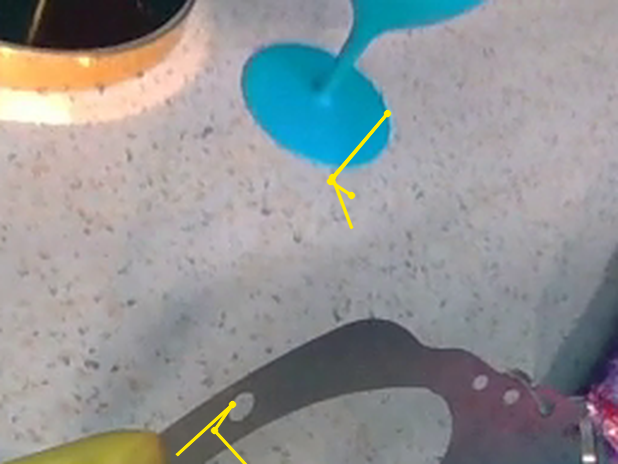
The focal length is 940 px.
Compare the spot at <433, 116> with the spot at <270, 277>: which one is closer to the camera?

the spot at <270, 277>

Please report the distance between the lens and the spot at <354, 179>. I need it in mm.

roughly 421mm

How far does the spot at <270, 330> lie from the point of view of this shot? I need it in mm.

roughly 357mm

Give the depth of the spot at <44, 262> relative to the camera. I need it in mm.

roughly 335mm

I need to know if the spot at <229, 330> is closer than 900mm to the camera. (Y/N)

Y

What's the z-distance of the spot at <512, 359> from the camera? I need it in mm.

roughly 398mm

